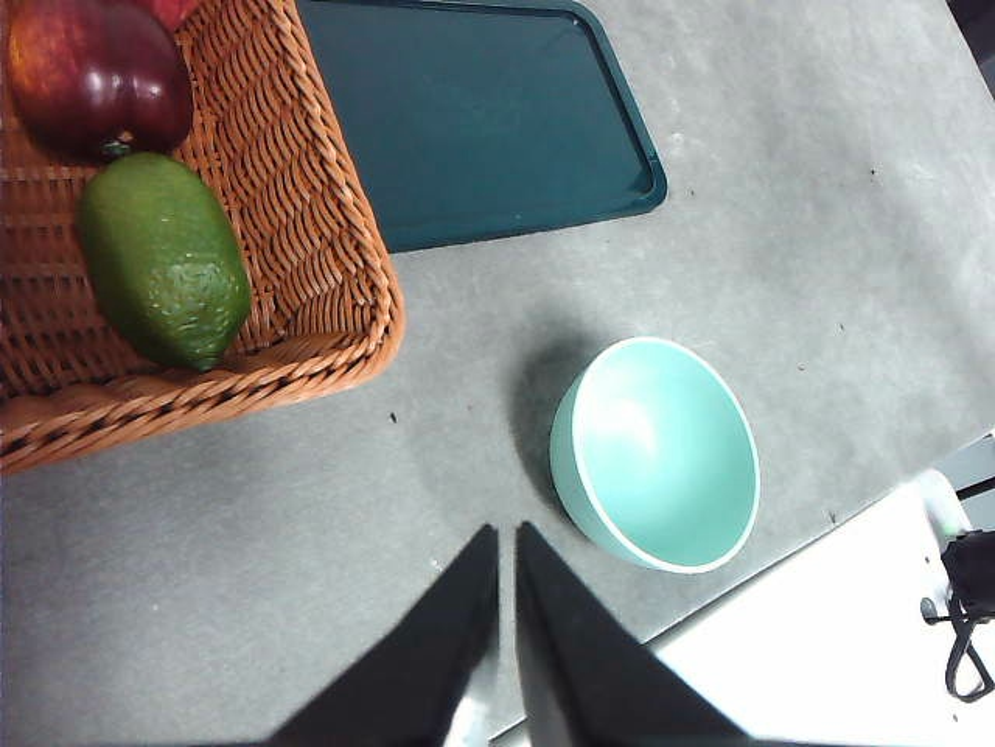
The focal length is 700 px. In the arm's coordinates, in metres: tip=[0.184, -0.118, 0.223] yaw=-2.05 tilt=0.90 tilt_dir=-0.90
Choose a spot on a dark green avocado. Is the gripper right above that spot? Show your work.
Dark green avocado: at (164, 260)
Spot straight below the gripper: (279, 641)
Error right in the image ≈ -0.070 m
Error up in the image ≈ 0.121 m
Image right, in the arm's axes = (cos(yaw), sin(yaw)) = (cos(-2.05), sin(-2.05)) = (-0.461, -0.887)
Image up, in the arm's axes = (-sin(yaw), cos(yaw)) = (0.887, -0.461)
Move = error right * image right + error up * image up = -0.070 * (-0.461, -0.887) + 0.121 * (0.887, -0.461) = (0.140, 0.006) m
New position = tip + move = (0.184, -0.118) + (0.140, 0.006) = (0.324, -0.112) m
Distance to move = sqrt(0.140^2 + 0.006^2) = 0.140 m
Lined up (within 0.02 m)? 0.140 >= 0.02, so no
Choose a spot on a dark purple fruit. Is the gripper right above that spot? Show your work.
Dark purple fruit: at (95, 77)
Spot straight below the gripper: (279, 641)
Error right in the image ≈ -0.105 m
Error up in the image ≈ 0.185 m
Image right, in the arm's axes = (cos(yaw), sin(yaw)) = (cos(-2.05), sin(-2.05)) = (-0.461, -0.887)
Image up, in the arm's axes = (-sin(yaw), cos(yaw)) = (0.887, -0.461)
Move = error right * image right + error up * image up = -0.105 * (-0.461, -0.887) + 0.185 * (0.887, -0.461) = (0.212, 0.008) m
New position = tip + move = (0.184, -0.118) + (0.212, 0.008) = (0.396, -0.110) m
Distance to move = sqrt(0.212^2 + 0.008^2) = 0.212 m
Lined up (within 0.02 m)? 0.212 >= 0.02, so no
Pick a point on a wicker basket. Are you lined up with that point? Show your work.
Wicker basket: at (319, 235)
Spot straight below the gripper: (279, 641)
Error right in the image ≈ -0.015 m (measured in the arm's xy plane; from this camera angle, the point appears right of the landing spot)
Error up in the image ≈ 0.161 m
Image right, in the arm's axes = (cos(yaw), sin(yaw)) = (cos(-2.05), sin(-2.05)) = (-0.461, -0.887)
Image up, in the arm's axes = (-sin(yaw), cos(yaw)) = (0.887, -0.461)
Move = error right * image right + error up * image up = -0.015 * (-0.461, -0.887) + 0.161 * (0.887, -0.461) = (0.150, -0.061) m
New position = tip + move = (0.184, -0.118) + (0.150, -0.061) = (0.334, -0.179) m
Distance to move = sqrt(0.150^2 + (-0.061)^2) = 0.162 m
Lined up (within 0.02 m)? 0.162 >= 0.02, so no
